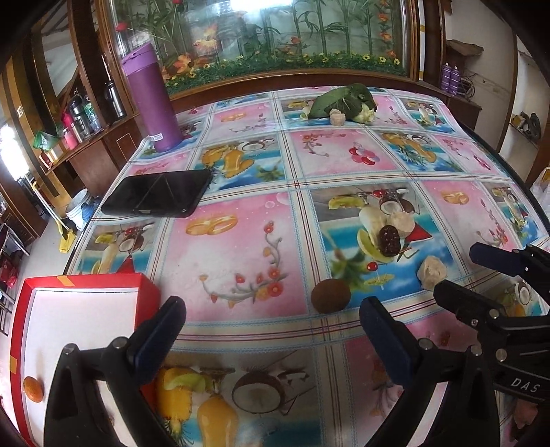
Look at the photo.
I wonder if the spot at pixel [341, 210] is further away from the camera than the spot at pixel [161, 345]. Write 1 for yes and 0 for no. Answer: 1
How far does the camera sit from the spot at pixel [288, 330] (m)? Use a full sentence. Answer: From the look of it, the spot at pixel [288, 330] is 0.133 metres from the camera.
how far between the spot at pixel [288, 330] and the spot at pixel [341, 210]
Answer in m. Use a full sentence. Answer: Measured in 3D, the distance from the spot at pixel [288, 330] to the spot at pixel [341, 210] is 0.120 metres.
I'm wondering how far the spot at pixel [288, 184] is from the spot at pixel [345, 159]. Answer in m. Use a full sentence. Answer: Going straight from the spot at pixel [345, 159] to the spot at pixel [288, 184] covers 0.089 metres.
